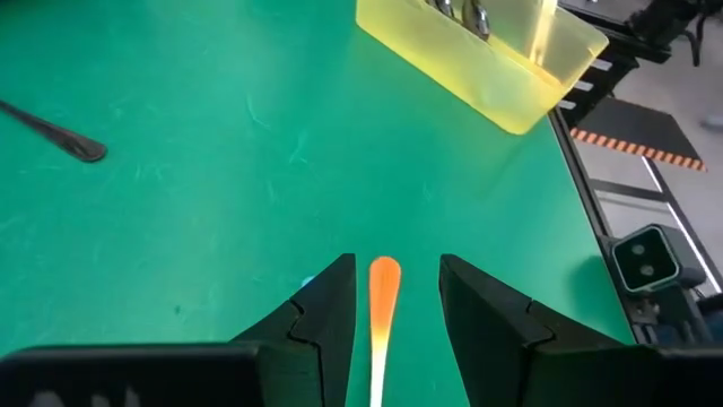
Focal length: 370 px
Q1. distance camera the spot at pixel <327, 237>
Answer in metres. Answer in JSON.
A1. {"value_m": 0.257}

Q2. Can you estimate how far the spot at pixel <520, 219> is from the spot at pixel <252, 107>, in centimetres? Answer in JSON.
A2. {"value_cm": 24.9}

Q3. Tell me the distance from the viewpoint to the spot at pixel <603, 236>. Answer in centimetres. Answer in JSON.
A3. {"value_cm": 33.1}

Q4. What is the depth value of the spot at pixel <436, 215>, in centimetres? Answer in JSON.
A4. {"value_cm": 29.5}

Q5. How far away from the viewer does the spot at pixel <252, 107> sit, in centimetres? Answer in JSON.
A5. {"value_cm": 30.8}

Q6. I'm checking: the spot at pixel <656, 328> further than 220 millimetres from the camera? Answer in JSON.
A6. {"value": true}

